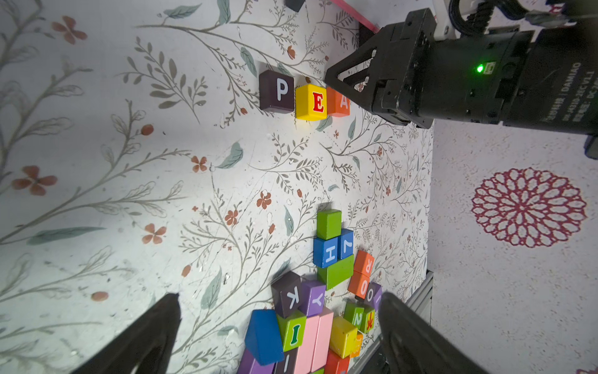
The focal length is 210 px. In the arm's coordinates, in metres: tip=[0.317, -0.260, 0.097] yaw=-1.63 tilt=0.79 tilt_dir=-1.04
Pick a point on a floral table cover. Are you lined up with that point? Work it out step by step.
Floral table cover: at (165, 189)
Going straight down, the gripper lands at: (209, 245)
Offset right in the picture: about -0.031 m
Offset up in the picture: about 0.045 m
Picture right, in the arm's axes = (cos(yaw), sin(yaw)) = (cos(-1.63), sin(-1.63)) = (-0.059, -0.998)
Picture up, in the arm's axes = (-sin(yaw), cos(yaw)) = (0.998, -0.059)
Move = offset right * picture right + offset up * picture up = -0.031 * (-0.059, -0.998) + 0.045 * (0.998, -0.059) = (0.047, 0.028) m
Target = tip + move = (0.317, -0.260) + (0.047, 0.028) = (0.364, -0.232) m
Distance to move = sqrt(0.047^2 + 0.028^2) = 0.055 m
Lined up (within 0.02 m)? 0.055 >= 0.02, so no
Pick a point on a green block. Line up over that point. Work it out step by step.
Green block: at (337, 273)
Going straight down, the gripper lands at: (209, 245)
Offset right in the picture: about 0.156 m
Offset up in the picture: about -0.066 m
Picture right, in the arm's axes = (cos(yaw), sin(yaw)) = (cos(-1.63), sin(-1.63)) = (-0.059, -0.998)
Picture up, in the arm's axes = (-sin(yaw), cos(yaw)) = (0.998, -0.059)
Move = offset right * picture right + offset up * picture up = 0.156 * (-0.059, -0.998) + (-0.066) * (0.998, -0.059) = (-0.075, -0.152) m
Target = tip + move = (0.317, -0.260) + (-0.075, -0.152) = (0.242, -0.412) m
Distance to move = sqrt((-0.075)^2 + (-0.152)^2) = 0.169 m
Lined up before moving (within 0.02 m)? 0.169 >= 0.02, so no
